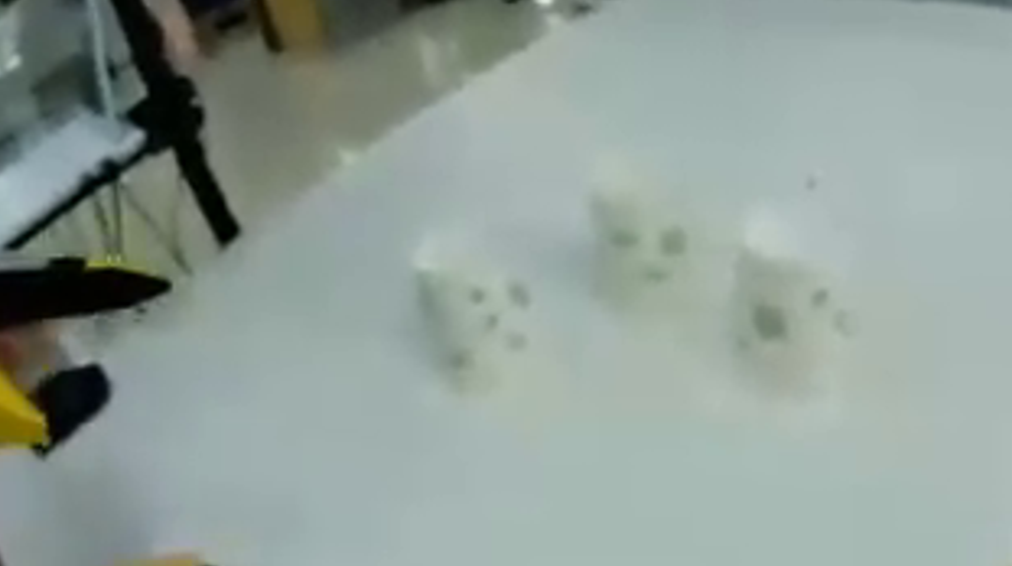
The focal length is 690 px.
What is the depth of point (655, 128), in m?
0.65
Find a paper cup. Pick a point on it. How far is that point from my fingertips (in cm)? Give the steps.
Where the fingertips would meet: at (656, 561), depth ≈ 12.8 cm
Paper cup: at (792, 307), depth ≈ 31.9 cm
Ahead = object depth − fingertip depth = 31.9 − 12.8 = 19.1 cm
Right of the fingertips ≈ 8.0 cm
Down from the fingertips ≈ -4.2 cm
Distance = √(ahead² + right² + down²) = √(19.1² + 8.0² + (-4.2)²) = 21.1 cm
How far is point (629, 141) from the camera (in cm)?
63.6
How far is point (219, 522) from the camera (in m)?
0.34
